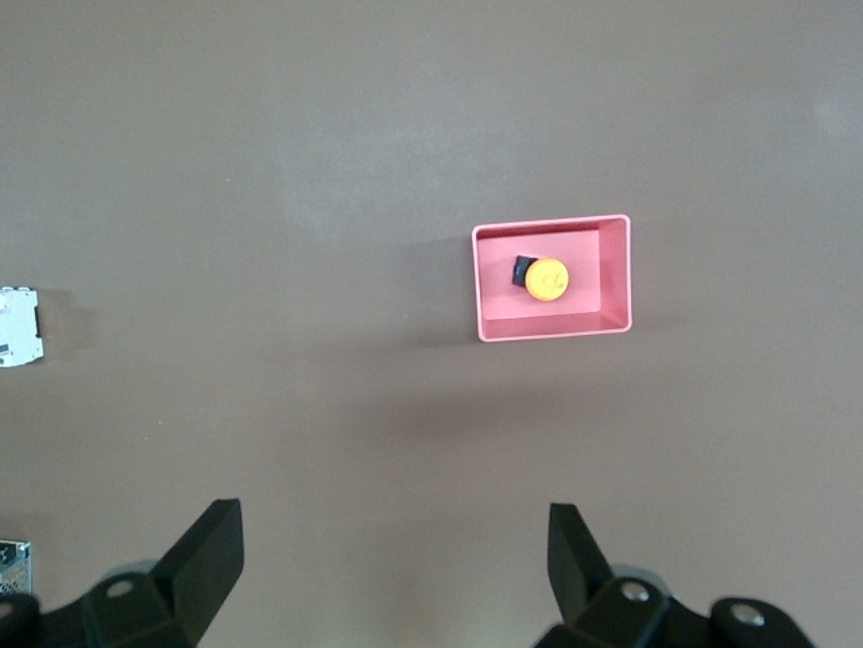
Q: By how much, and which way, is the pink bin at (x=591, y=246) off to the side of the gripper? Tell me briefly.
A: 17.8 centimeters right.
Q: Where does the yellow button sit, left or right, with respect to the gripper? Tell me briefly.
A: Hmm, right.
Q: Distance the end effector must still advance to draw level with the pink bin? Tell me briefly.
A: About 39.3 centimeters along the axis.
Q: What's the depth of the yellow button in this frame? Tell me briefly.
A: Roughly 47.0 centimeters from the viewpoint.
